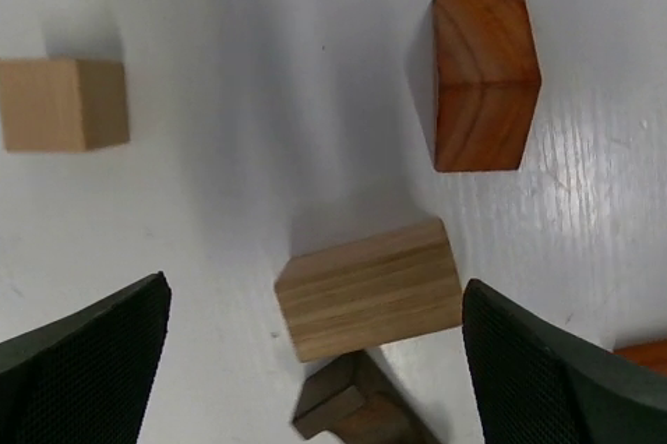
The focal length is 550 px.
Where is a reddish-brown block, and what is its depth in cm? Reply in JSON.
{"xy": [486, 59], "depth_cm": 16.2}
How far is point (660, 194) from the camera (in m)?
0.188
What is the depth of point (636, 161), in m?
0.186
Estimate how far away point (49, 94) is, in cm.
17.3
